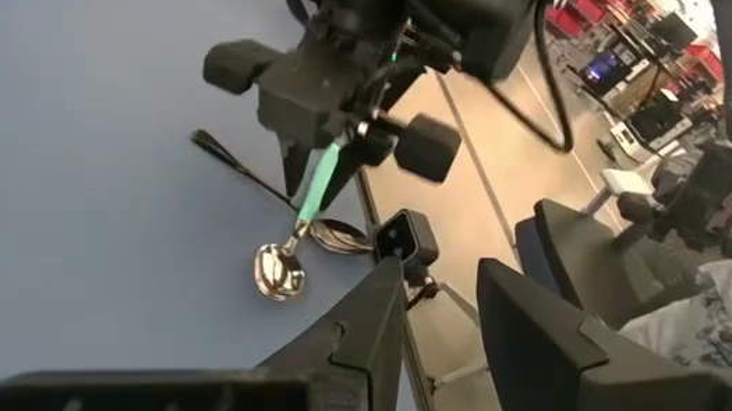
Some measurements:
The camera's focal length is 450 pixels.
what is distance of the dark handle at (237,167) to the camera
Close to 371 millimeters.
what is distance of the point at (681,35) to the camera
Close to 3870 millimeters.
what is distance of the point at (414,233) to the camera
Close to 372 millimeters.
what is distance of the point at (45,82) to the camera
Close to 319 millimeters.
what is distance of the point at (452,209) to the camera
Close to 2291 millimeters.
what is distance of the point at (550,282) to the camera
Close to 1235 millimeters.
